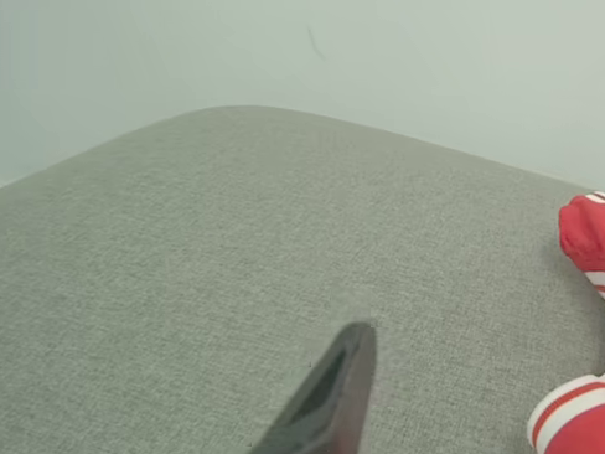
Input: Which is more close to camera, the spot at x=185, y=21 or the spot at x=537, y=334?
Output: Of the spot at x=185, y=21 and the spot at x=537, y=334, the camera is closer to the spot at x=537, y=334.
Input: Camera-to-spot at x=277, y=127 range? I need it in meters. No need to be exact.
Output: The camera sees the spot at x=277, y=127 at a depth of 0.50 meters.
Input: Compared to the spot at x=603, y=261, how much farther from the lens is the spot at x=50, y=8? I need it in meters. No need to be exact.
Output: With the spot at x=603, y=261 set to zero depth, the spot at x=50, y=8 sits at 0.54 meters.
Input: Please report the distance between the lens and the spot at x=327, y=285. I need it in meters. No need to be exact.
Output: The distance between the lens and the spot at x=327, y=285 is 0.29 meters.
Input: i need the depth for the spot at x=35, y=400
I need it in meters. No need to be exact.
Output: Looking through the camera, the spot at x=35, y=400 is about 0.24 meters away.
